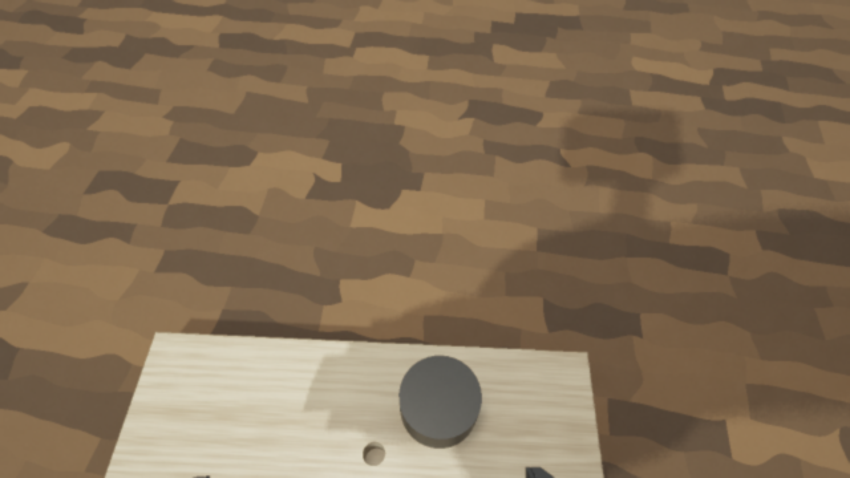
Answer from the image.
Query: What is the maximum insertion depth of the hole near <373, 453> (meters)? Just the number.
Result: 0.01
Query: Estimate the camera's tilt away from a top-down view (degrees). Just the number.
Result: 33
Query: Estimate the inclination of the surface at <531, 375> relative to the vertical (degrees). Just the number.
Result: 90
